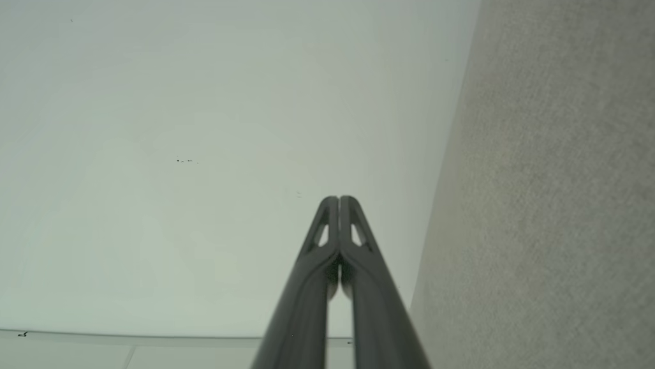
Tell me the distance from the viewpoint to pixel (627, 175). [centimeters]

~13.8 cm

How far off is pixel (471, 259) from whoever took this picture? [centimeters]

~30.2 cm

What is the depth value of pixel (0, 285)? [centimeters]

~80.8 cm

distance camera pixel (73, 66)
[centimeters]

~54.5 cm

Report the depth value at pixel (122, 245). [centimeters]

~73.6 cm

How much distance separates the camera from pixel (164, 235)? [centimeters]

~72.2 cm

